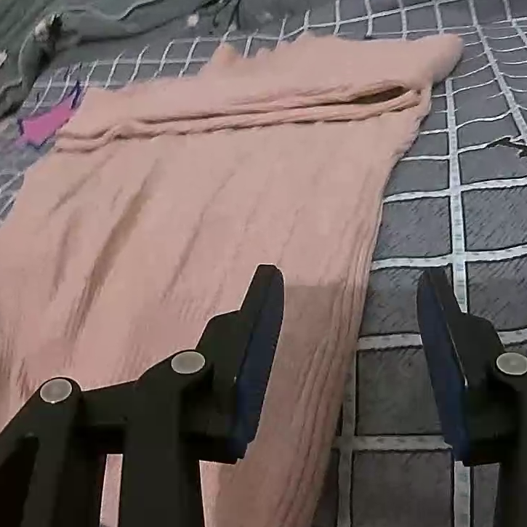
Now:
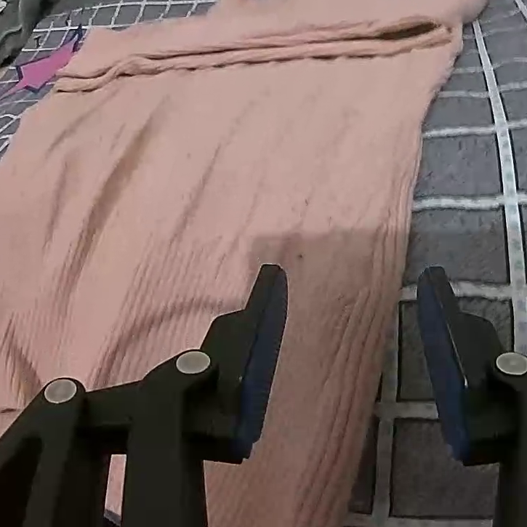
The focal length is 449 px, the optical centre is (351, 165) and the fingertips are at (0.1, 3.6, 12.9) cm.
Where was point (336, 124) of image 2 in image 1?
[310, 188]
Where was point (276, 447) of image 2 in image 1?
[252, 464]
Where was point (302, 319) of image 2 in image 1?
[283, 345]
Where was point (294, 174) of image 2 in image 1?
[270, 236]
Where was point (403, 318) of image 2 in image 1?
[359, 364]
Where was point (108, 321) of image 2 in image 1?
[111, 364]
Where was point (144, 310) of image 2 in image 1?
[140, 355]
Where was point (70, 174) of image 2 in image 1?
[72, 234]
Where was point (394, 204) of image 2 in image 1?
[354, 264]
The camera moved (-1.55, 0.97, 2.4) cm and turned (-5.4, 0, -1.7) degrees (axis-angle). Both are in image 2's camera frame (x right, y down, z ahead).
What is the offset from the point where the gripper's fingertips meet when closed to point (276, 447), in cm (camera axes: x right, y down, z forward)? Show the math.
Match in image 1: (252, 464)
Lens distortion: too large to triangulate
Depth by eye ≈ 11.0 cm
Right of the camera ≈ -2.2 cm
Down from the camera ≈ 8.2 cm
From the fingertips = (right, down, depth) − fingertips = (-2.2, 8.2, 11.0) − (0.1, 3.6, 12.9) = (-2.3, 4.6, -1.9) cm
Between the fingers? no
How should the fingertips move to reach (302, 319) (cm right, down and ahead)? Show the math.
Match in image 1: (283, 345)
Lens distortion: too large to triangulate
Depth by eye ≈ 13.8 cm
Right of the camera ≈ -1.6 cm
Down from the camera ≈ 4.9 cm
From the fingertips = (right, down, depth) − fingertips = (-1.6, 4.9, 13.8) − (0.1, 3.6, 12.9) = (-1.7, 1.3, 0.9) cm
Between the fingers? maybe
